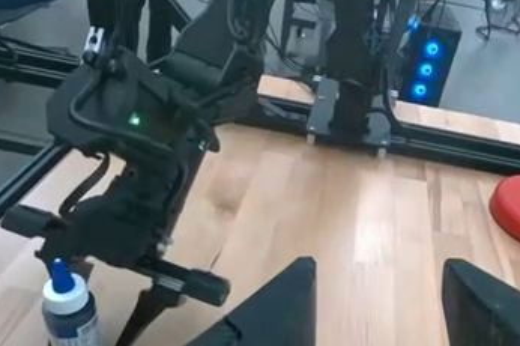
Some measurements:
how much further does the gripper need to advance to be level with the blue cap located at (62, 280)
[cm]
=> Only counting the approach direction, the blue cap located at (62, 280) is forward of the fingertip plane by 20.2 centimetres.
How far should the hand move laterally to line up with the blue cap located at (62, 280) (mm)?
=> Laterally, the blue cap located at (62, 280) lies away from the gripper tips by 196 millimetres to the left.
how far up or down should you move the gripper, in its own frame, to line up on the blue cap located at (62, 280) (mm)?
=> In the tool frame, the vertical correction needed to align with the blue cap located at (62, 280) is 111 millimetres down.
